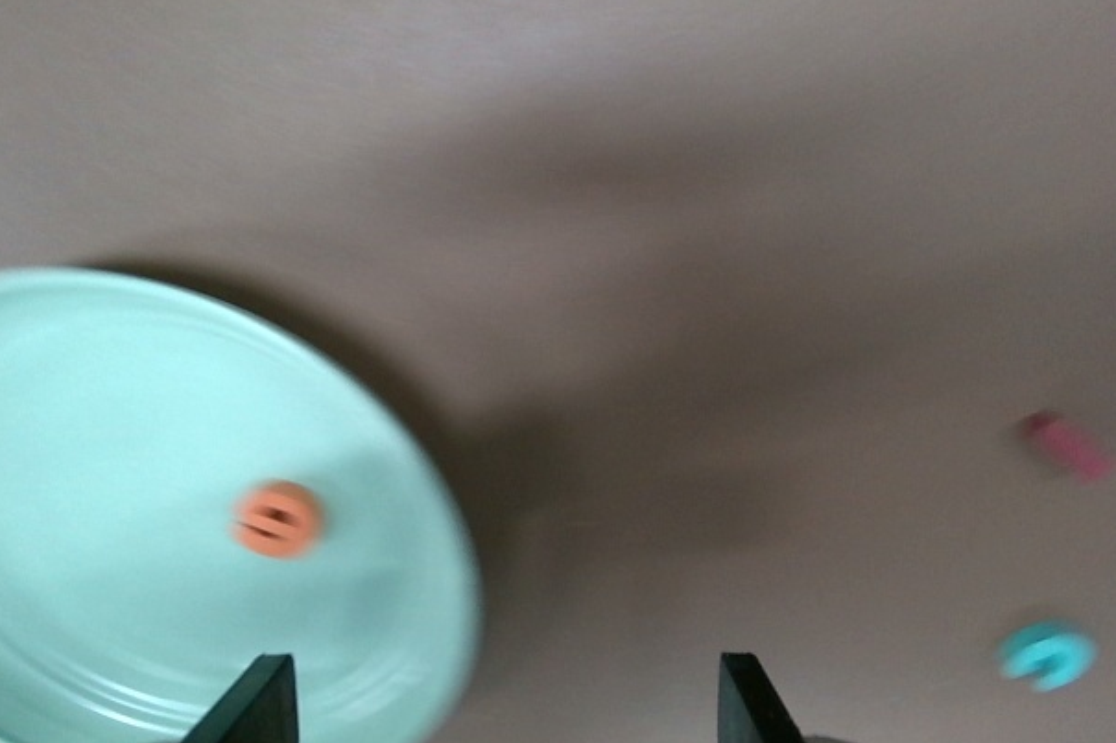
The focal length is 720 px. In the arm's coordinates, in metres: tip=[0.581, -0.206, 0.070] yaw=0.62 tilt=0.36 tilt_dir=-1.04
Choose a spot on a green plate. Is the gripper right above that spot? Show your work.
Green plate: pixel (72, 371)
Where the gripper would land: (529, 490)
Error right in the image: about -0.132 m
Error up in the image: about 0.048 m
Image right, in the arm's axes = (cos(yaw), sin(yaw)) = (cos(0.62), sin(0.62)) = (0.814, 0.581)
Image up, in the arm's axes = (-sin(yaw), cos(yaw)) = (-0.581, 0.814)
Move = error right * image right + error up * image up = -0.132 * (0.814, 0.581) + 0.048 * (-0.581, 0.814) = (-0.135, -0.038) m
Goal = tip + move = (0.581, -0.206) + (-0.135, -0.038) = (0.446, -0.244) m
Length of the move = sqrt((-0.135)^2 + (-0.038)^2) = 0.140 m
Lined up (within 0.02 m)? 0.140 >= 0.02, so no
